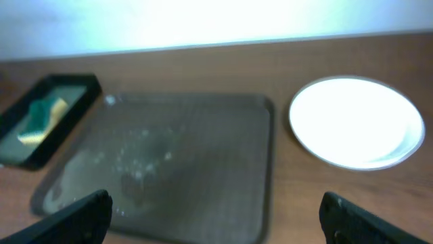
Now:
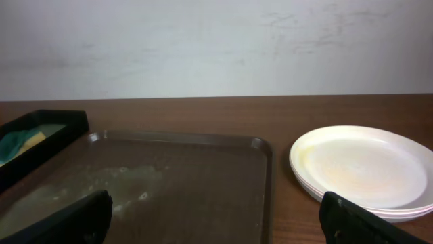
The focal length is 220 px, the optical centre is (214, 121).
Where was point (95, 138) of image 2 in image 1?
[112, 101]
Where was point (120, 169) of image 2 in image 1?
[142, 131]
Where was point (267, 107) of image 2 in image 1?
[270, 55]
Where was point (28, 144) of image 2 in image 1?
[54, 112]
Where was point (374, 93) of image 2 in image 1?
[381, 31]
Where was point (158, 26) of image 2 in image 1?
out of view
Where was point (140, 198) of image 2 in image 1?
[166, 157]
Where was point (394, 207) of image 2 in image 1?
[371, 157]
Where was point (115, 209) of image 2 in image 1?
[146, 169]
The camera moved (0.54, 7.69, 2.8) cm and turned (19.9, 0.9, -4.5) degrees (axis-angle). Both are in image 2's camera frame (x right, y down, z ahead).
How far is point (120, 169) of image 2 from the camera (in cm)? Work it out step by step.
In image 1: (142, 131)
Lens distortion: small
With the camera's turn undone = (142, 131) rotated by (-19.9, -0.9, 4.5) degrees = (129, 206)
Parallax in y = 206 - 169 = 37 px
Pixels from centre = 206 - 121 = 85 px
Depth = (focal length * move down - pixels from centre * move ahead) / parallax = (220 * 7.69 - 85 * 2.8) / 37 = (1691.8 - 238) / 37 = 1453.8 / 37 = 39.3 cm
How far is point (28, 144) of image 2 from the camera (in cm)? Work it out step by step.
In image 1: (54, 112)
Lens distortion: small
With the camera's turn undone = (54, 112) rotated by (-19.9, -0.9, 4.5) degrees = (41, 177)
Parallax in y = 177 - 144 = 33 px
Pixels from centre = 177 - 121 = 56 px
Depth = (focal length * move down - pixels from centre * move ahead) / parallax = (220 * 7.69 - 56 * 2.8) / 33 = (1691.8 - 156.8) / 33 = 1535 / 33 = 46.5 cm
